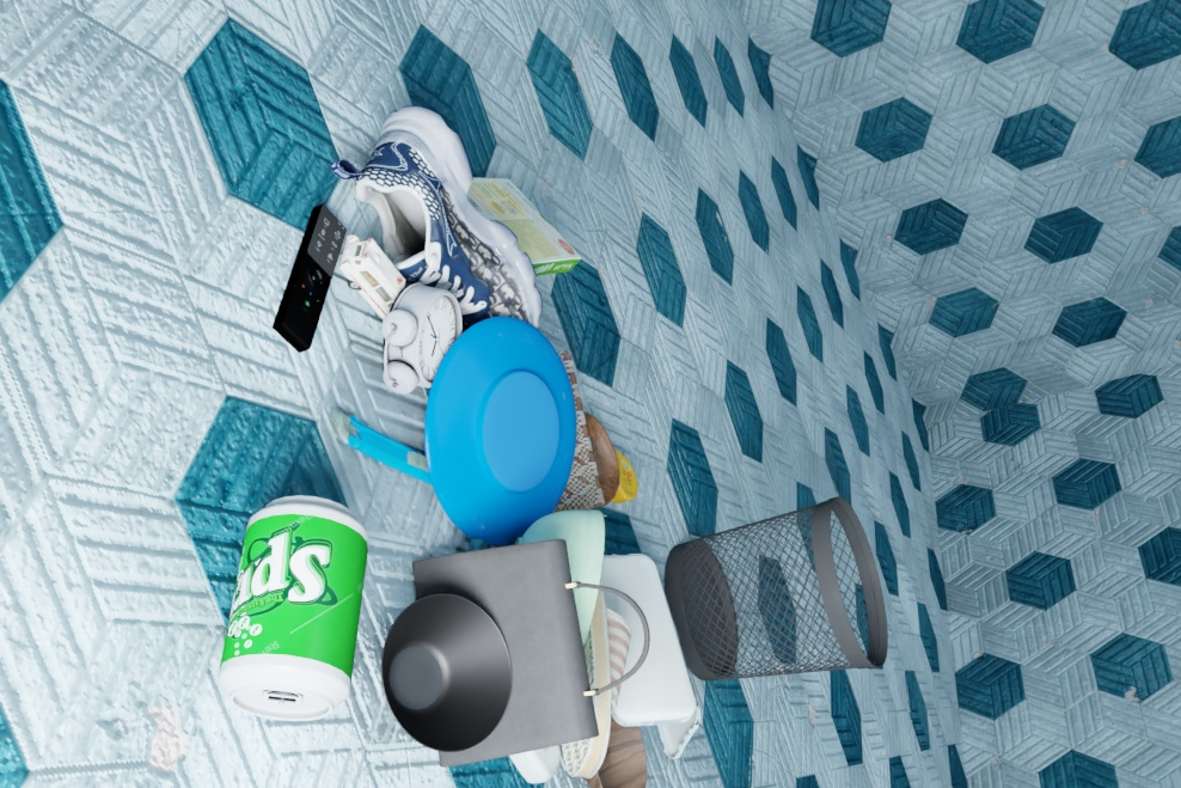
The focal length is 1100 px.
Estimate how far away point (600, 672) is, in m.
1.07
